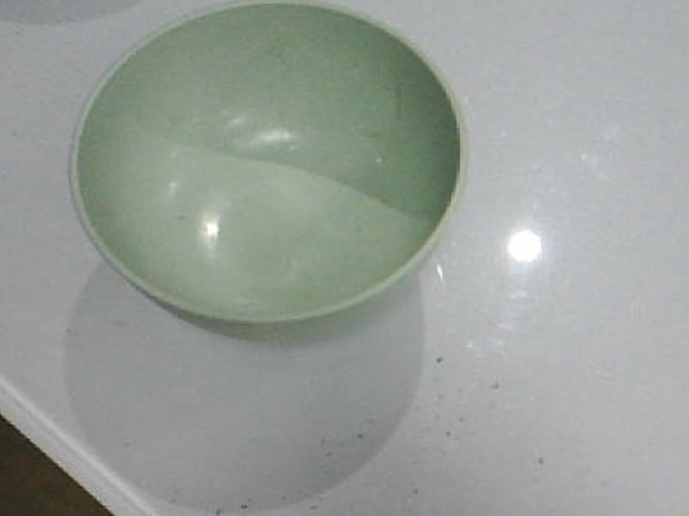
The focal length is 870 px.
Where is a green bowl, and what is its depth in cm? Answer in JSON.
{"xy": [266, 155], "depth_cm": 34.5}
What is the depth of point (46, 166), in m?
0.36
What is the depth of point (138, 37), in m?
0.40
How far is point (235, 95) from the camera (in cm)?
33.7
